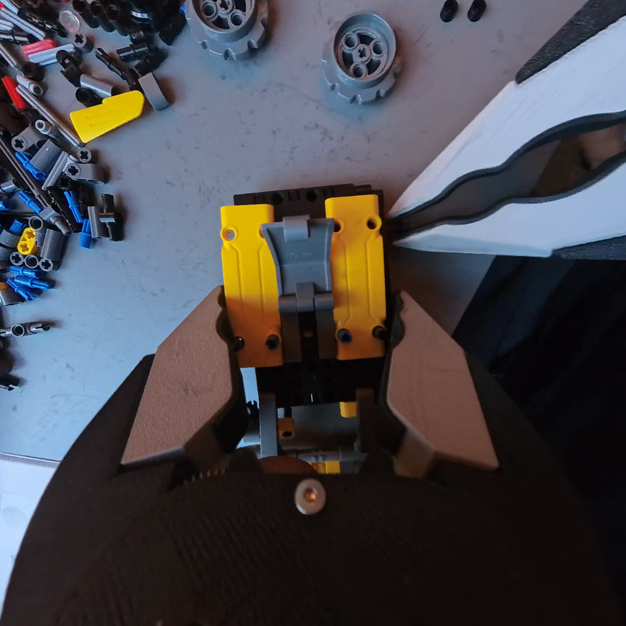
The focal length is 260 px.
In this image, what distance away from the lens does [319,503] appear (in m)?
0.050

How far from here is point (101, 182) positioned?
0.141 metres

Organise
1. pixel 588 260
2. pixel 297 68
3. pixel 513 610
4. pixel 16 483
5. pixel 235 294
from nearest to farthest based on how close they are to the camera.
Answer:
pixel 513 610 → pixel 235 294 → pixel 297 68 → pixel 16 483 → pixel 588 260

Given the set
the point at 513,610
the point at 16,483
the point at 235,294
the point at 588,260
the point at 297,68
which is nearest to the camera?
the point at 513,610

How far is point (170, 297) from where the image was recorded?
0.151 m

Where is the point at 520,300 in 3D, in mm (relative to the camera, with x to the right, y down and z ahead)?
(186, -11, 235)

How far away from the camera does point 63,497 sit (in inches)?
2.08

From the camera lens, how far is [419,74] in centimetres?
13.9

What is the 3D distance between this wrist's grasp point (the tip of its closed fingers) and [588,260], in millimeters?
247

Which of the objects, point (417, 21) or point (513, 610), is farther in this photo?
point (417, 21)

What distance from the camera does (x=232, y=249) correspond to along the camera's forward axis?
4.53 inches

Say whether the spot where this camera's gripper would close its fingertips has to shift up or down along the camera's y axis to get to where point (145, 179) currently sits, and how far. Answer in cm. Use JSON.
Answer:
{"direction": "up", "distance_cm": 5.8}

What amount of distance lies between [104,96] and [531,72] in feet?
0.616

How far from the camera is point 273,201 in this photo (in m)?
0.124

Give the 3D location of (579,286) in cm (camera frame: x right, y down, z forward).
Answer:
(21.9, -2.2, 21.6)

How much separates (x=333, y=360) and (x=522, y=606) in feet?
0.305

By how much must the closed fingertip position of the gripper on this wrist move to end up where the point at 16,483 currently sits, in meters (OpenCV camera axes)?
(-0.180, 0.118, 0.007)

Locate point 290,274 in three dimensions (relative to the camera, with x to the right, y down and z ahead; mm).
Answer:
(-10, -17, 115)

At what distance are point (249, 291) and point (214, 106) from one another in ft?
0.349

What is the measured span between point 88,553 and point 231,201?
0.144 m

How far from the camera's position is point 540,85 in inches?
3.45

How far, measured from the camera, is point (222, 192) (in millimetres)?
145

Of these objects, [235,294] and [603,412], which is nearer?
[235,294]

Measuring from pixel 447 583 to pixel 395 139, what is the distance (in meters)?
0.172

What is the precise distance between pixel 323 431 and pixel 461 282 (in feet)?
0.390

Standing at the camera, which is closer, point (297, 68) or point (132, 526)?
point (132, 526)

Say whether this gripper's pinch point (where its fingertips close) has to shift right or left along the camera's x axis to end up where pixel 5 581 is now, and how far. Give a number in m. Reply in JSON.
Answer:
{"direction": "left", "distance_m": 0.192}
